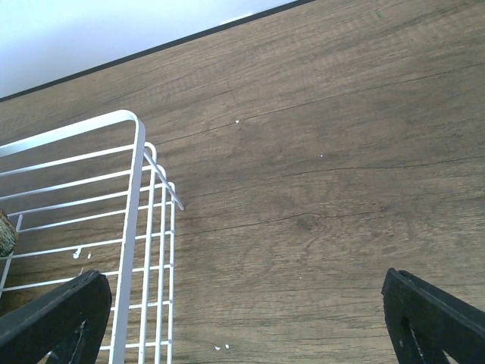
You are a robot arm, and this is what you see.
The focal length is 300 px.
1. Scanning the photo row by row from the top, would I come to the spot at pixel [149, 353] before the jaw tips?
no
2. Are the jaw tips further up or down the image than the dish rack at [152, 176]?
down
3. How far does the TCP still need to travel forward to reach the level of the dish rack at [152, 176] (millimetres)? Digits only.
143
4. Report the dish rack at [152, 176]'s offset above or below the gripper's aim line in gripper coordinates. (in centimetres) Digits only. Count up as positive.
-2.4
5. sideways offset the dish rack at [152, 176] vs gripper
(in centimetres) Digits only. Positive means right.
-7.4
